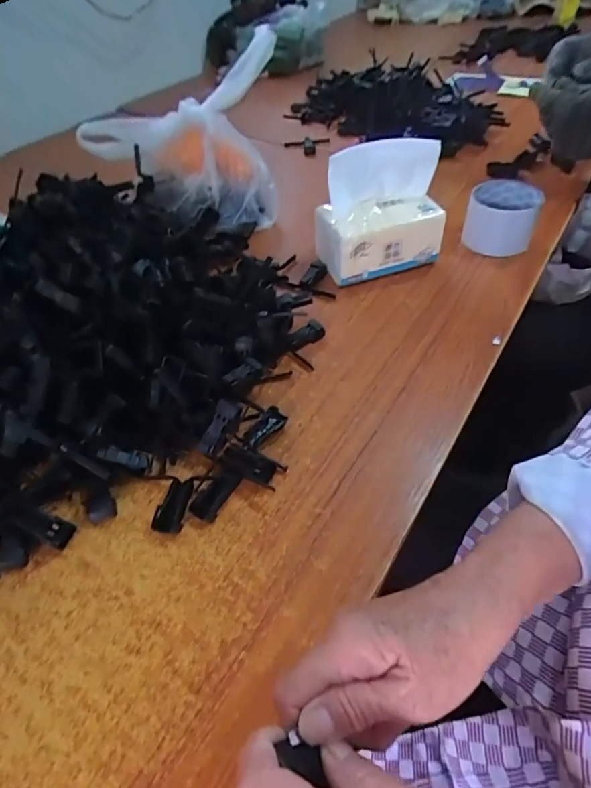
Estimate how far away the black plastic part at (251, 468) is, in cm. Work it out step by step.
Edge pixels: (218, 457), (273, 488)
Physical span ≈ 5.4 cm
Span in the image = √((273 − 218)² + (488 − 457)²) = 63 px
Focal length ≈ 450 px
Depth = focal length × physical span / span in the image = 450 × 5.4 / 63 = 38.6 cm
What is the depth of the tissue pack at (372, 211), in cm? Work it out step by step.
Edge pixels: (377, 140), (377, 278)
Physical span ≈ 16.8 cm
Span in the image = 278 − 140 = 138 px
Depth = focal length × physical span / span in the image = 450 × 16.8 / 138 = 54.8 cm
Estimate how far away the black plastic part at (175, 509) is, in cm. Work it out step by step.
Edge pixels: (180, 480), (162, 534)
Physical span ≈ 4.6 cm
Span in the image = √((180 − 162)² + (534 − 480)²) = 57 px
Depth = focal length × physical span / span in the image = 450 × 4.6 / 57 = 36.3 cm
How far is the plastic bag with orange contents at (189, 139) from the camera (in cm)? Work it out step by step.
Edge pixels: (259, 26), (259, 230)
Physical span ≈ 28.3 cm
Span in the image = 230 − 26 = 204 px
Depth = focal length × physical span / span in the image = 450 × 28.3 / 204 = 62.4 cm
